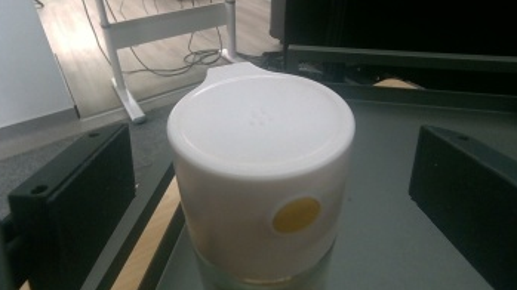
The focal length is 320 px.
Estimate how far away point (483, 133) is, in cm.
27.3
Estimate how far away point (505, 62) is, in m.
0.28
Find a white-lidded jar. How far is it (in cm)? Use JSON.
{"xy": [262, 125], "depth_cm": 9.0}
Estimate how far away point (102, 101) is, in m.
1.99
